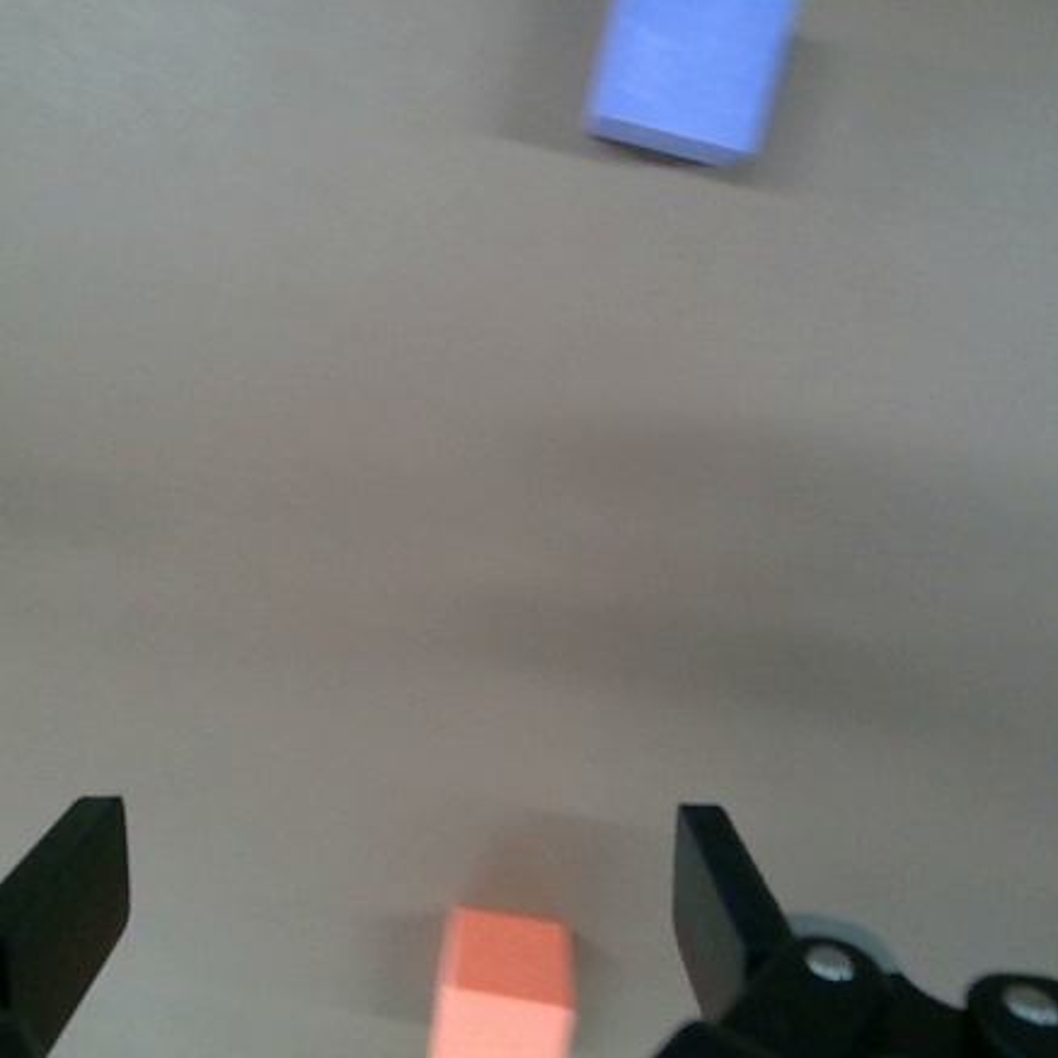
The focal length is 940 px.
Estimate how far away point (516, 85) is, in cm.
39.2
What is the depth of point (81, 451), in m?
0.441
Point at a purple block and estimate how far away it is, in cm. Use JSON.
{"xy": [696, 54], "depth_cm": 33.6}
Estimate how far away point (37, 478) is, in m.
0.446
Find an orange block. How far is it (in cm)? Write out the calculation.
Position in the image: (507, 993)
Edges: (437, 982), (575, 982)
Span in the image = 575 - 437 = 138 px
Physical span: about 6.9 cm
Distance from the camera = focal length * physical span / span in the image = 940 * 6.9 / 138 = 47.0 cm
